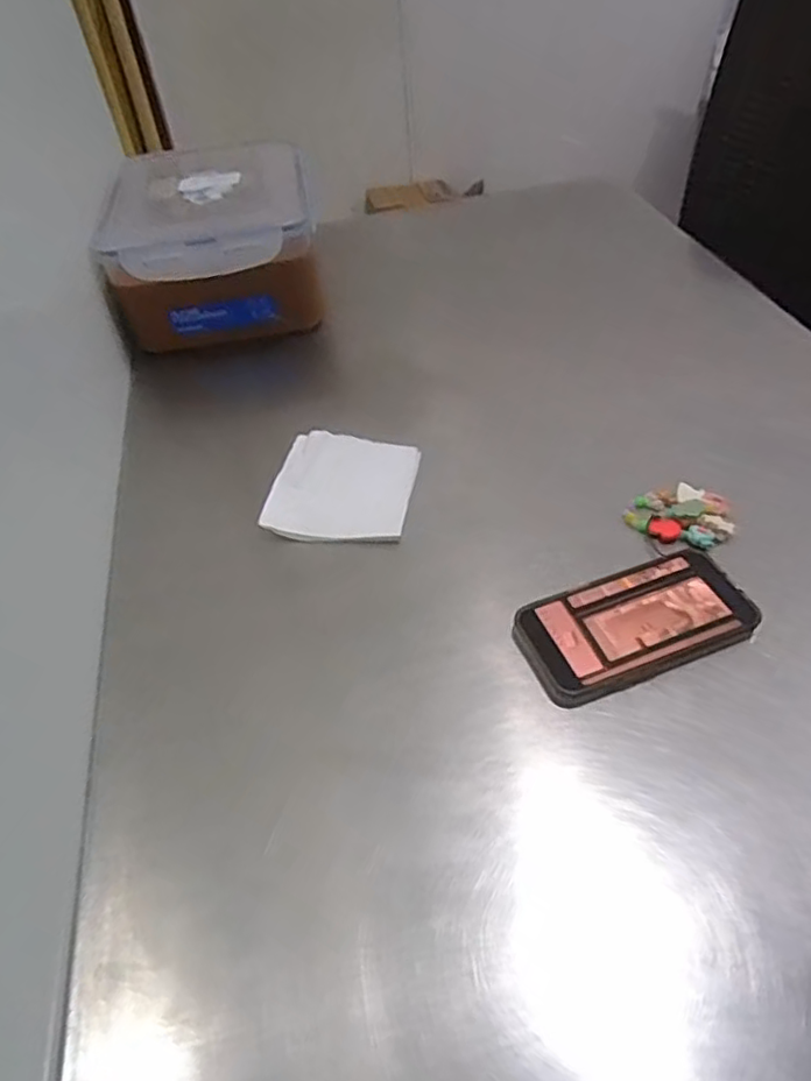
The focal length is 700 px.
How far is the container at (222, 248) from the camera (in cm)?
79.2
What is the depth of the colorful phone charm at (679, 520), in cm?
52.8
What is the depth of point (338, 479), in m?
0.57
